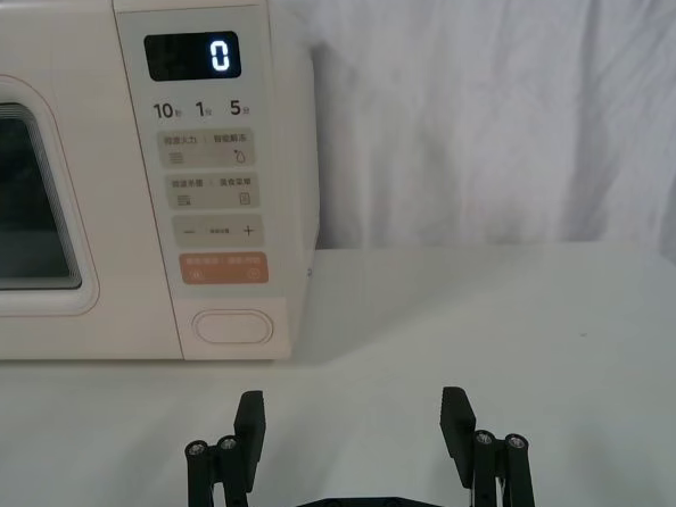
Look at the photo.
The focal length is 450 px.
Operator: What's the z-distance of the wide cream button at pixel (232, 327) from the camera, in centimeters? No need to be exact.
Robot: 31
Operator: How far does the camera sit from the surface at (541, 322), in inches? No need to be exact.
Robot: 15
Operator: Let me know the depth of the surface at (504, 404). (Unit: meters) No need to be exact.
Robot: 0.30
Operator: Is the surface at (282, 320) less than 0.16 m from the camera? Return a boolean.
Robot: false
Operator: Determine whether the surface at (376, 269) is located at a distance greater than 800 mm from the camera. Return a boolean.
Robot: false
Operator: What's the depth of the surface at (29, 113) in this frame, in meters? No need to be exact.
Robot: 0.26
